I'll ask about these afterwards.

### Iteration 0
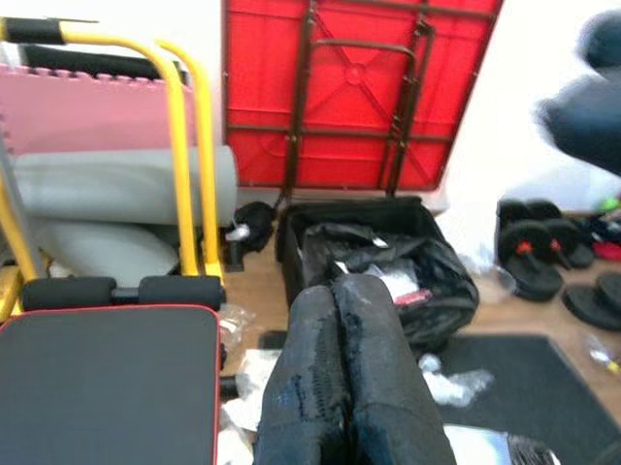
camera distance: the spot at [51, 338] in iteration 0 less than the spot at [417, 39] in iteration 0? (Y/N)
Y

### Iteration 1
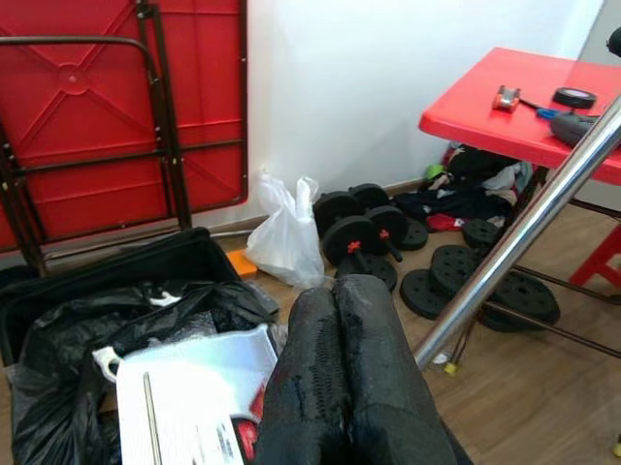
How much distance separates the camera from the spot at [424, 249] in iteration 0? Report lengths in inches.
~46 inches
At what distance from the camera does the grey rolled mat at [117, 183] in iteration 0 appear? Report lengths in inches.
~41 inches
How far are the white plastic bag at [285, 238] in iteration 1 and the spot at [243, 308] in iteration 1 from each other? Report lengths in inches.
~16 inches
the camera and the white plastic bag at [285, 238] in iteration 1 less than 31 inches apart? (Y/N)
N
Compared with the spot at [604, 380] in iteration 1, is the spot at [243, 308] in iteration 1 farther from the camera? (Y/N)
N
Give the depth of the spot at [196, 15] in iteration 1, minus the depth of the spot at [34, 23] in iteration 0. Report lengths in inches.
7 inches
